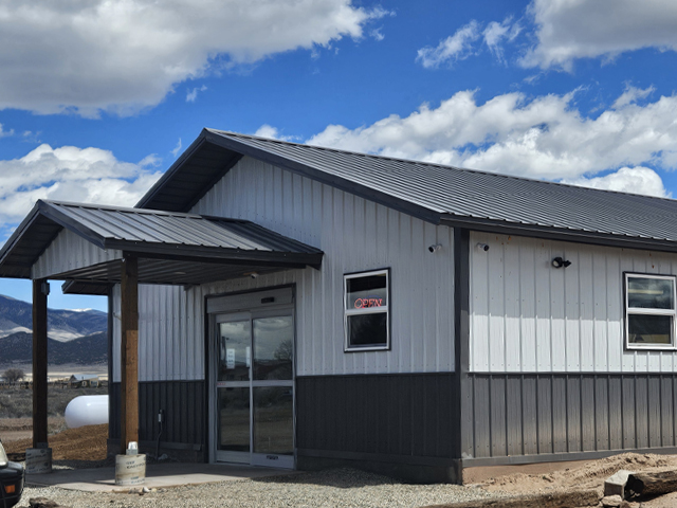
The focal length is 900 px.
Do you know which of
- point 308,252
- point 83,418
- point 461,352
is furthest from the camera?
point 83,418

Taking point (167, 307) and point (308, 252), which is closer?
point (308, 252)

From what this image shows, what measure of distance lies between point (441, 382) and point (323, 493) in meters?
1.99

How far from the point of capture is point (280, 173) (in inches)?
569

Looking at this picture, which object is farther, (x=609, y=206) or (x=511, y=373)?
(x=609, y=206)

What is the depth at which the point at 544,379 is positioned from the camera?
1172cm

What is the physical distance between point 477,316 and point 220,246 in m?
3.61

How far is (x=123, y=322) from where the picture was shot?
11.8 metres

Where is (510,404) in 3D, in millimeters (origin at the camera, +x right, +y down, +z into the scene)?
(2177, 1909, 11344)

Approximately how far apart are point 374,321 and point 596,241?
314 cm

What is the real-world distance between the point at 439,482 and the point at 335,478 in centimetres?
150

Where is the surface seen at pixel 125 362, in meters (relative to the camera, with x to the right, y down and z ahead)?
(-2.78, 1.42, 11.70)

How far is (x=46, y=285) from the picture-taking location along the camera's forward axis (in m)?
14.6

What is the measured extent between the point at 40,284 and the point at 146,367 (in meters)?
3.21

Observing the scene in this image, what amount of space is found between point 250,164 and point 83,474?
5671 mm

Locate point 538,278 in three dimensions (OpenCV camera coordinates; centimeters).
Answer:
(265, 33, 1184)

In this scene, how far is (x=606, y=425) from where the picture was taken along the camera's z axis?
1237 cm

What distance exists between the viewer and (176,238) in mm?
11953

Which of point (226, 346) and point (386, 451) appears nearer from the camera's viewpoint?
point (386, 451)

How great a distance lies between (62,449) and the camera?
2092cm

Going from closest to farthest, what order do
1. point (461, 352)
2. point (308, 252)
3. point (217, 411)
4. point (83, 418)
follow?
point (461, 352), point (308, 252), point (217, 411), point (83, 418)

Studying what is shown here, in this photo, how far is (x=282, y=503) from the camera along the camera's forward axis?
9.91 m

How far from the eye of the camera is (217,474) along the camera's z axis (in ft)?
43.6
